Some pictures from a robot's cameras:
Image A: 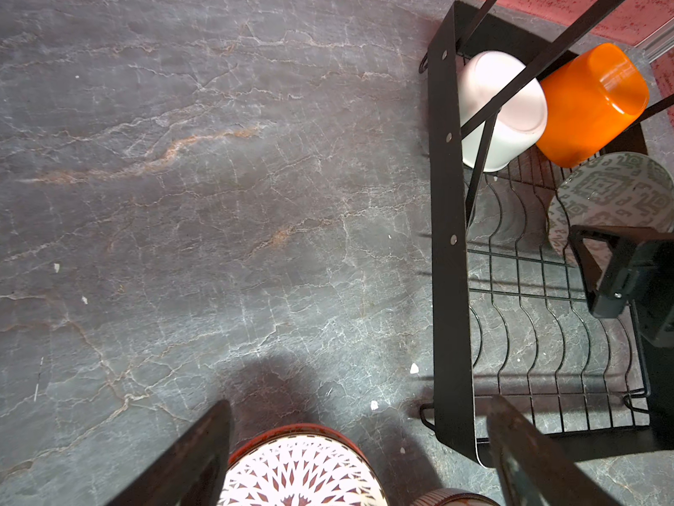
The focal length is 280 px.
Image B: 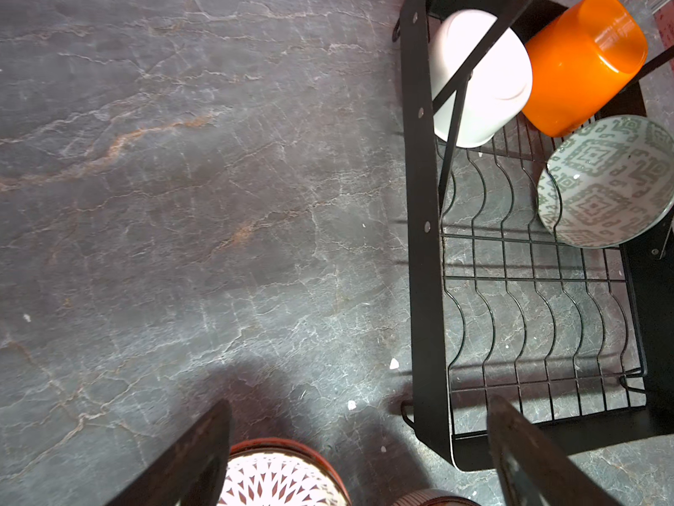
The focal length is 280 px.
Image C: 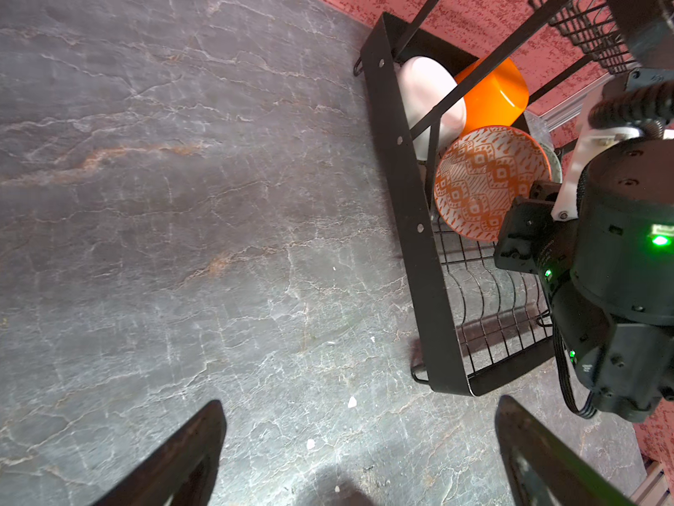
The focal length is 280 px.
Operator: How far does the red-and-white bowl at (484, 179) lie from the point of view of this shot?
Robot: Around 32.9 centimeters
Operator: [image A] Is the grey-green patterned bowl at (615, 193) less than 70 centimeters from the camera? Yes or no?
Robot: Yes
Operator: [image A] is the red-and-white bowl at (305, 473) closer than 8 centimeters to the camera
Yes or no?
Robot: No
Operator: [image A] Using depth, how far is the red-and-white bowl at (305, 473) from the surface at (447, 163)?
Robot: Around 25.9 centimeters
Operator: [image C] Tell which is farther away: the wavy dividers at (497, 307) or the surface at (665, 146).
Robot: The wavy dividers at (497, 307)
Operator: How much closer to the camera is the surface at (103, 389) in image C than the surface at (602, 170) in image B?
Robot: 8.4 centimeters
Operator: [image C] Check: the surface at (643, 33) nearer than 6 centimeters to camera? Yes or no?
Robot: No
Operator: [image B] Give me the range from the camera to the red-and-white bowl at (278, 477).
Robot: Around 16.1 centimeters
